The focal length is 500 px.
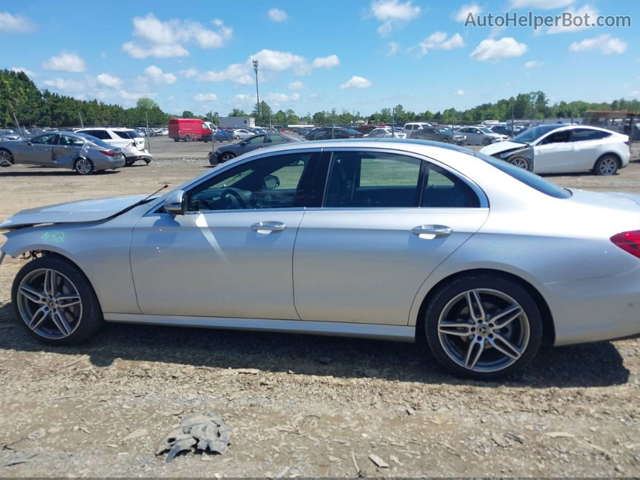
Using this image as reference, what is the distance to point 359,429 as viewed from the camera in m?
2.97

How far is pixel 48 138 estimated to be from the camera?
736 inches

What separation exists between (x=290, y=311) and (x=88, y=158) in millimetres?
17034

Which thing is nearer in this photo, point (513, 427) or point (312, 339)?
point (513, 427)

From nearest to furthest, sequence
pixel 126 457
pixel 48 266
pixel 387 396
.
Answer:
1. pixel 126 457
2. pixel 387 396
3. pixel 48 266

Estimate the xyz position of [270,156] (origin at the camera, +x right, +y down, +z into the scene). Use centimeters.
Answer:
(-39, -66, 394)

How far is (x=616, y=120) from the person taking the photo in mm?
34236

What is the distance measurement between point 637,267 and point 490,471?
1619mm

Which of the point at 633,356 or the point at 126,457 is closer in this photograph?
the point at 126,457

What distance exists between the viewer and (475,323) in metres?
3.35

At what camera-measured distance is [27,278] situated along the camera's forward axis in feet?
13.5

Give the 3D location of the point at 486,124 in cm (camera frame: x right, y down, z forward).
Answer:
(1606, -1117, 4797)

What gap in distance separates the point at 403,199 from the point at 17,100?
245 feet

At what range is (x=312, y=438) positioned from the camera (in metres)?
2.90

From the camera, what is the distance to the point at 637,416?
3009mm

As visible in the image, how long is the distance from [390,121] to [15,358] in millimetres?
50449

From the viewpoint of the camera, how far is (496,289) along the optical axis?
3.26m

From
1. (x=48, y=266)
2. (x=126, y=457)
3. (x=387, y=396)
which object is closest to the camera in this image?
(x=126, y=457)

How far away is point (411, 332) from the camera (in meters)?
3.49

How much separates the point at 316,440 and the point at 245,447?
407 mm

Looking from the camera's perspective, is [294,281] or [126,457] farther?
[294,281]

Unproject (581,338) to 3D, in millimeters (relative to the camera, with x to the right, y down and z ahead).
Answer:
(1708, 641, 3264)

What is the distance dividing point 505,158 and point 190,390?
501 inches
